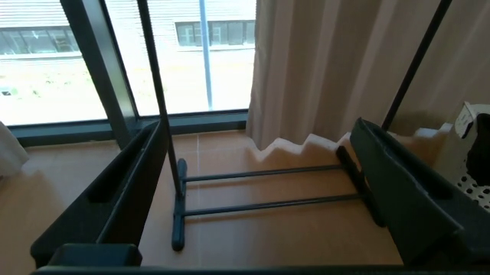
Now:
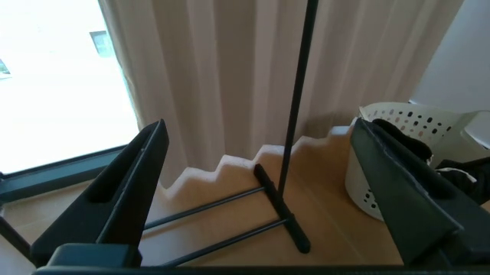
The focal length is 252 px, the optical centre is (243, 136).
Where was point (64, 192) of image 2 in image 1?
[178, 138]
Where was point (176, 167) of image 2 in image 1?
[272, 134]
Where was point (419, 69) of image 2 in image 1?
out of view
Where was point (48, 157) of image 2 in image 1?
[171, 109]
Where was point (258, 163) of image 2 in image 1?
[342, 146]
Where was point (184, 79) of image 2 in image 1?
[302, 55]
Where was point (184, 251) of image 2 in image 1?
[272, 199]
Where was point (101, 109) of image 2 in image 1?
[220, 76]
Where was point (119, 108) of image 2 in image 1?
[233, 77]
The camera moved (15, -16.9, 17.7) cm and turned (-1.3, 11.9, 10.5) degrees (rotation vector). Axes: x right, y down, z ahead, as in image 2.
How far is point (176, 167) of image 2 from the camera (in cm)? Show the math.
Same point in image 1: (272, 134)
Lens distortion: small
Corrected for the turn = (272, 134) rotated by (1.3, -11.9, -10.5) degrees = (218, 128)
Parallax in x = 218 - 176 = 42 px
Pixels from centre = 218 - 243 = -25 px
Depth = (focal length * move right - pixels from centre * move ahead) / parallax = (252 * 15 - (-25) * 17.7) / 42 = (3780 - (-442.5)) / 42 = 4222.5 / 42 = 100.5 cm
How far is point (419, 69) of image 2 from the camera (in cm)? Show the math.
Same point in image 1: out of view, so can't triangulate
Depth by eye ≈ 126.9 cm
